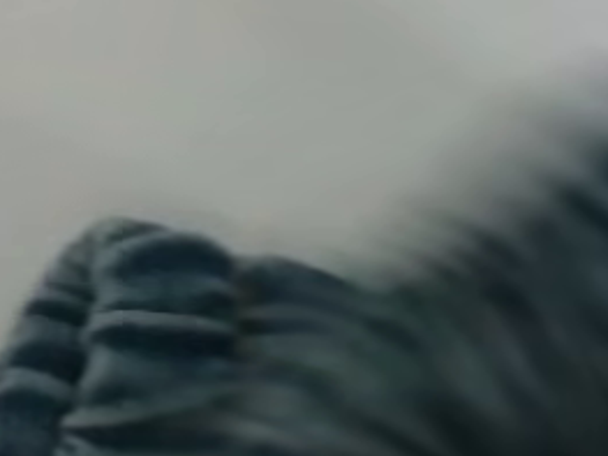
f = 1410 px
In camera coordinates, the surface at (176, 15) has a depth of 0.20 m.
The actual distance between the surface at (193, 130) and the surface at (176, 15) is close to 0.02 m.
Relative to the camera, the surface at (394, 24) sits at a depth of 0.21 m.
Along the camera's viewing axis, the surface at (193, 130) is 0.19 m out.
